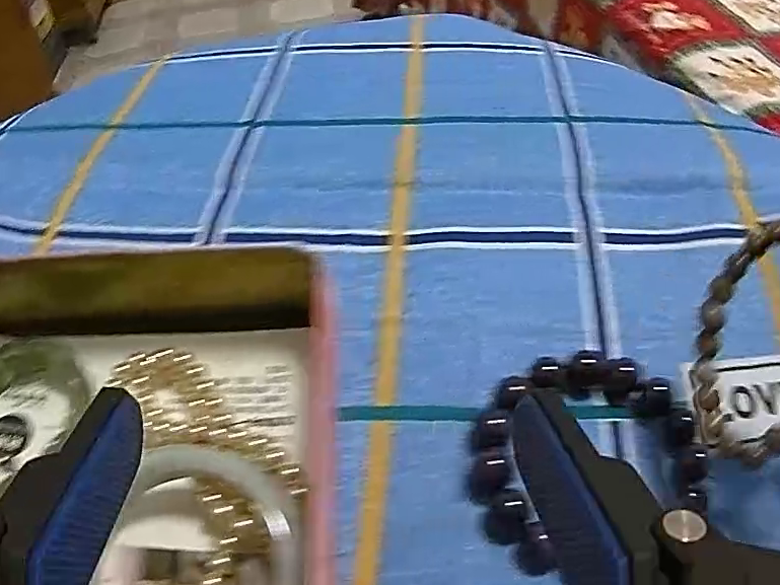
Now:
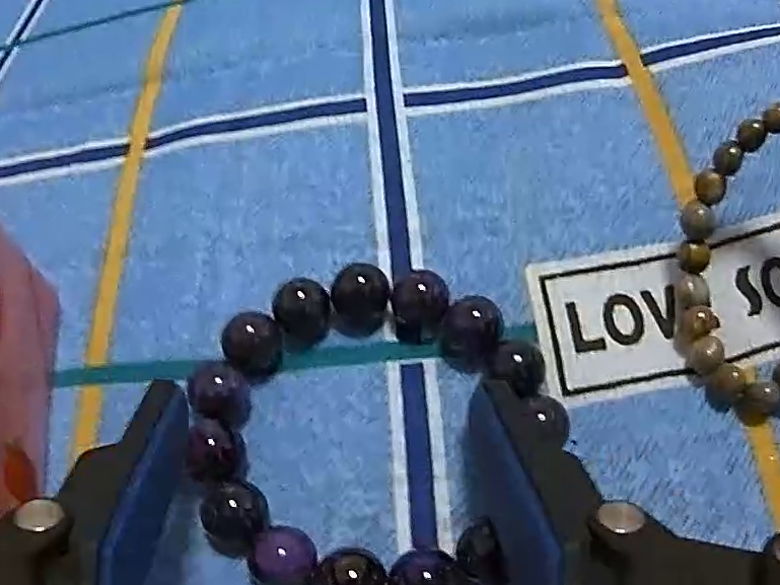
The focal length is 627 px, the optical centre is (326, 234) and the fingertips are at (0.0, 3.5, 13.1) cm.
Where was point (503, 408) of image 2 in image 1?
[672, 452]
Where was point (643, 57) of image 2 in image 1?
[761, 224]
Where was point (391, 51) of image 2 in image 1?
[590, 197]
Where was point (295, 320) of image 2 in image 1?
[543, 385]
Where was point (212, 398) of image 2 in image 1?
[493, 434]
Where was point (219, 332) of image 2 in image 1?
[491, 388]
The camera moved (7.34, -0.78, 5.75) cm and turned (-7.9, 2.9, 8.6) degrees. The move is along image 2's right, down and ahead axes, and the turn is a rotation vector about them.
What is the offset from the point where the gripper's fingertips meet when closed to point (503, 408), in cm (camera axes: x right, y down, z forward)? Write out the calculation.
Same point in image 1: (672, 452)
Lens distortion: too large to triangulate
Depth by eye ≈ 10.5 cm
Right of the camera ≈ 3.2 cm
Down from the camera ≈ 3.1 cm
Offset = (right, down, depth) - fingertips = (3.2, 3.1, 10.5) - (0.0, 3.5, 13.1) = (3.2, -0.4, -2.6) cm
Would the fingertips close on that exact spot? maybe
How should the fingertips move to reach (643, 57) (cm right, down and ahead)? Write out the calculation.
Same point in image 1: (761, 224)
Lens distortion: too large to triangulate
Depth by eye ≈ 17.0 cm
Right of the camera ≈ 9.8 cm
Down from the camera ≈ -5.5 cm
Offset = (right, down, depth) - fingertips = (9.8, -5.5, 17.0) - (0.0, 3.5, 13.1) = (9.8, -9.0, 3.9) cm
Would the fingertips close on that exact spot? no
